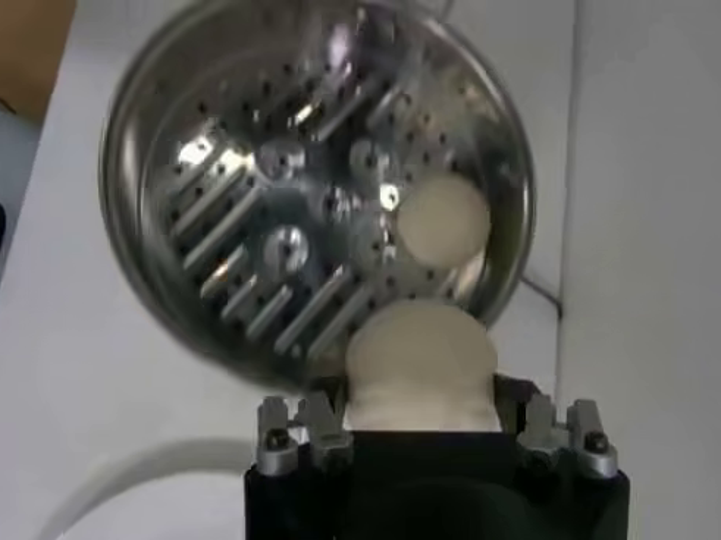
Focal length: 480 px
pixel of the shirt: Can't see any shirt
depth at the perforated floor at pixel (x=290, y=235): 39 cm
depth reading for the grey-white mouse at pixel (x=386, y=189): Not in the image
